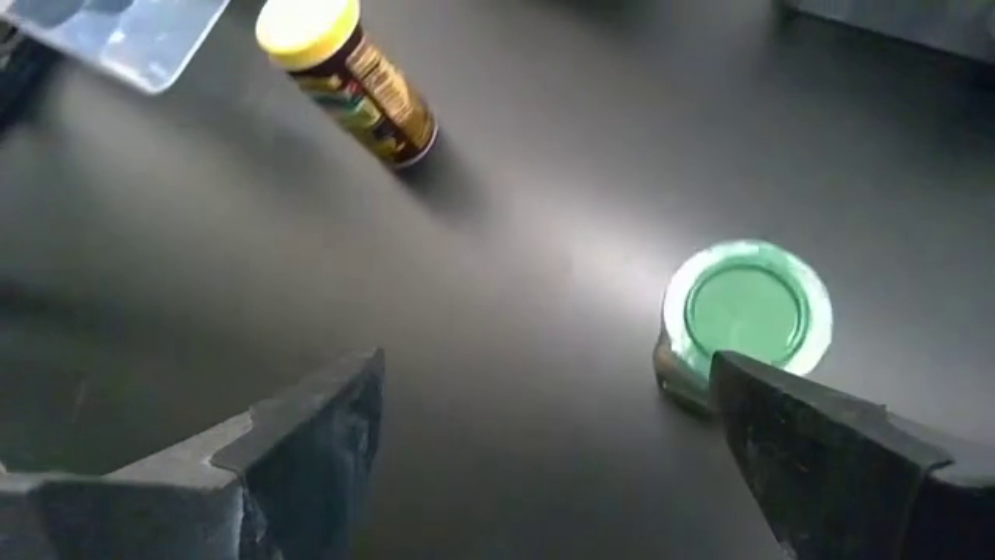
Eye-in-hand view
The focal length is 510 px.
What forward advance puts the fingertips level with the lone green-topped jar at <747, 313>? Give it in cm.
About 3.4 cm, forward only.
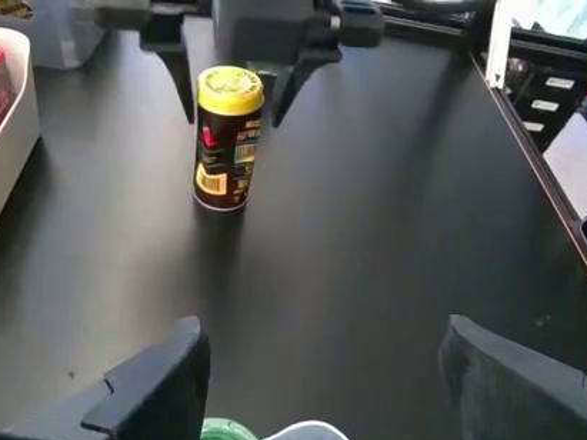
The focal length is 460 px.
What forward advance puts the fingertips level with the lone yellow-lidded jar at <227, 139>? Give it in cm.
About 25.9 cm, forward only.
